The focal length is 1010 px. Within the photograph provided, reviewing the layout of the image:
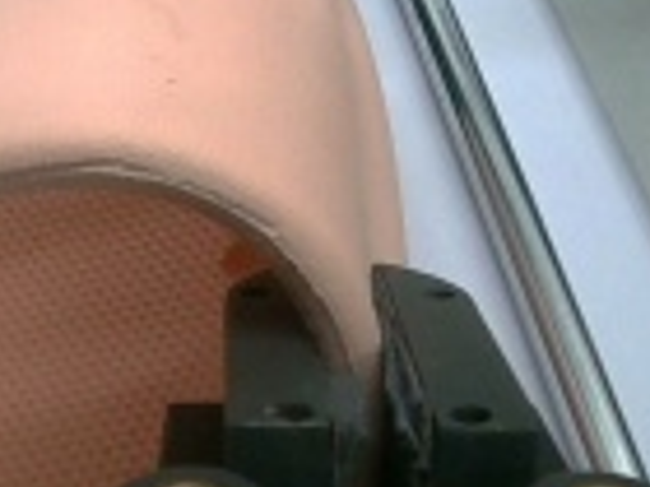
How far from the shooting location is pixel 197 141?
9.7cm

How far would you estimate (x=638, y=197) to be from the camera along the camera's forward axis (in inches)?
7.96

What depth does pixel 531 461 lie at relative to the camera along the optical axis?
8.2 centimetres

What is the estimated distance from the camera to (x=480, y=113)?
20.6cm

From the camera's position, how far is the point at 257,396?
0.09m

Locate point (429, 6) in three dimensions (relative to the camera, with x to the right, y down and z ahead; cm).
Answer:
(2.2, -4.9, 22.0)

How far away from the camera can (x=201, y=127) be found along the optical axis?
0.10 metres

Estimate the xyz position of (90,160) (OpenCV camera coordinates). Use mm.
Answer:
(-22, -7, 93)

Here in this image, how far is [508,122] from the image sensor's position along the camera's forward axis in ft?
0.69

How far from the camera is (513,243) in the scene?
0.19 meters

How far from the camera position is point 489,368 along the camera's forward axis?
0.09m
